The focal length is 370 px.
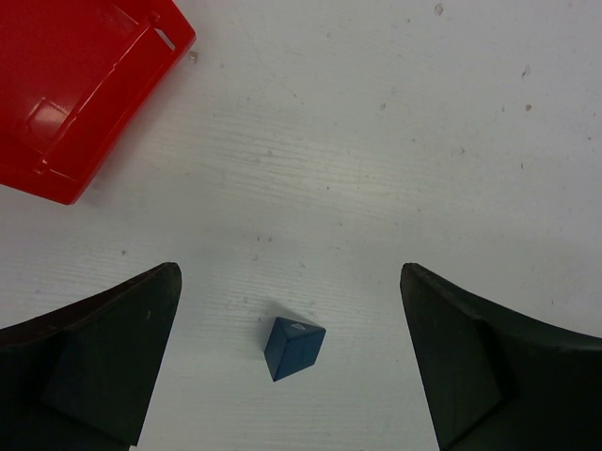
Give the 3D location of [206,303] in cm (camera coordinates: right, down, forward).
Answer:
(-6.9, 5.2, 25.1)

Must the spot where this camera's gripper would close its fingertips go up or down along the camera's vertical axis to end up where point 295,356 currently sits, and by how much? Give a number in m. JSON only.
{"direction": "down", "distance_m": 0.060}

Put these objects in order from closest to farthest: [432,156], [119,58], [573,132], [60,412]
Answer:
[60,412] < [119,58] < [432,156] < [573,132]

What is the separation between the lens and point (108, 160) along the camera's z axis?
0.224 meters

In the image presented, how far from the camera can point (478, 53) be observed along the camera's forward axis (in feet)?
0.909

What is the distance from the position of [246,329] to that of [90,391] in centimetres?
17.5

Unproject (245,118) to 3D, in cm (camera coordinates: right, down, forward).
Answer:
(-4.0, -7.2, 24.1)

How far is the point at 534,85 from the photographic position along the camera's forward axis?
0.293 metres

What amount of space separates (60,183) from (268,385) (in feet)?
0.624

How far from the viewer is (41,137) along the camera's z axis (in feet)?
0.690

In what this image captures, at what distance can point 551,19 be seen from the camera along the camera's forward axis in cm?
28.9

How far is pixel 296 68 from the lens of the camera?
24.5cm

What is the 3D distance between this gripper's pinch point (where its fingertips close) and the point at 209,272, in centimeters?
11.6

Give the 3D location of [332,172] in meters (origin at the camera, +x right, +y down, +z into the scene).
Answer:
(0.018, -0.040, 0.261)

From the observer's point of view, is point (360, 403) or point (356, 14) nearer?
point (356, 14)

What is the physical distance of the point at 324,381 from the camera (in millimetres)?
282

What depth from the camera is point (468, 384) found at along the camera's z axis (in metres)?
0.089

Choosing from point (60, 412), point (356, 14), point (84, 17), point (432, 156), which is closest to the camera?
point (60, 412)

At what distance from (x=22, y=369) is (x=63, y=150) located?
0.146m

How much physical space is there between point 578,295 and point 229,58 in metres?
0.363

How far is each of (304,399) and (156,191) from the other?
0.614ft

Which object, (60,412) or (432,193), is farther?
(432,193)

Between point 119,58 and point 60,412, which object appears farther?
point 119,58

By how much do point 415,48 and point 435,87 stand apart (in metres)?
0.032

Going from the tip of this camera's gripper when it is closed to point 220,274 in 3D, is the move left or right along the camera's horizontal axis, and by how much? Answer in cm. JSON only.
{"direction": "left", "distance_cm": 5.1}

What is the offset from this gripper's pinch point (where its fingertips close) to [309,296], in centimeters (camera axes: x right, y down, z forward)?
(1.0, 2.5, 12.1)

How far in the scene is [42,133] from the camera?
21.0cm
